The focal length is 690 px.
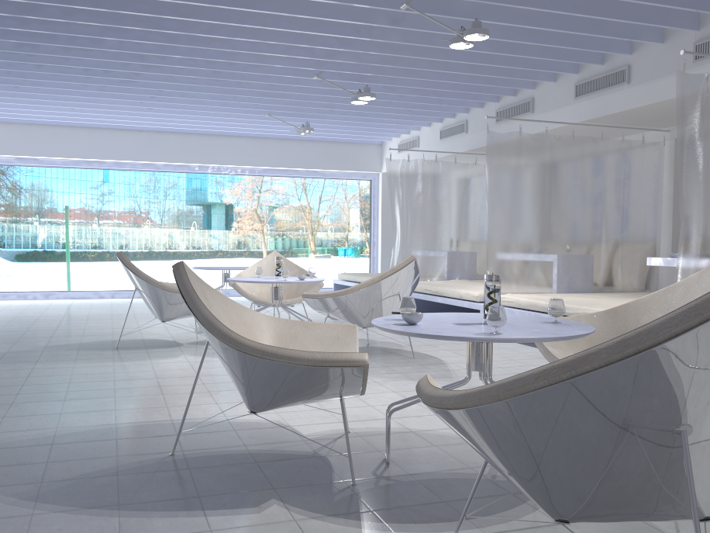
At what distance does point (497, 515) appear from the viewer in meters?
2.12

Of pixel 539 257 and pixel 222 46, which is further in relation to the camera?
pixel 539 257

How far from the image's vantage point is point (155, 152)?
9.99m

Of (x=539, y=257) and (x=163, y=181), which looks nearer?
(x=539, y=257)

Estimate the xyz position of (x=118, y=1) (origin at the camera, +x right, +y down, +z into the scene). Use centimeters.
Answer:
(-166, -187, 482)

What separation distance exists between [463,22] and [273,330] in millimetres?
3404

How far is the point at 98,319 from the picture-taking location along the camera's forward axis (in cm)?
733

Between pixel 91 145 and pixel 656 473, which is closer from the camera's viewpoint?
pixel 656 473

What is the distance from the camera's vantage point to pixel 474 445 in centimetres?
160

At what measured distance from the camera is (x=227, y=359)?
7.75 ft

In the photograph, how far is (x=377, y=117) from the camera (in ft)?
29.1

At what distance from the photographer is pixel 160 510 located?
211 centimetres

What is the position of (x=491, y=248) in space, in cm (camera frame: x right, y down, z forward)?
(123, -16, 623)

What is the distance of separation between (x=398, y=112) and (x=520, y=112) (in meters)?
1.72

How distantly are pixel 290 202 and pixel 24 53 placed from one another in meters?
6.87

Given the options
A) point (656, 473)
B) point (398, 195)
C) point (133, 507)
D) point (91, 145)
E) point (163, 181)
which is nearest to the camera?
point (656, 473)

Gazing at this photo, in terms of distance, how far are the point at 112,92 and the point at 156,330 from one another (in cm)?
278

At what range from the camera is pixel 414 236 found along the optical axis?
8.38m

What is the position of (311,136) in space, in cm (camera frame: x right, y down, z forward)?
(-65, -197, 1040)

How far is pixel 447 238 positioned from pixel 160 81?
379cm

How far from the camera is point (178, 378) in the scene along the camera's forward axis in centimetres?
416

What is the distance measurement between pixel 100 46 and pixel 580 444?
18.2ft

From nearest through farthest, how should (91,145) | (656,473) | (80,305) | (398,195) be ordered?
(656,473), (398,195), (80,305), (91,145)
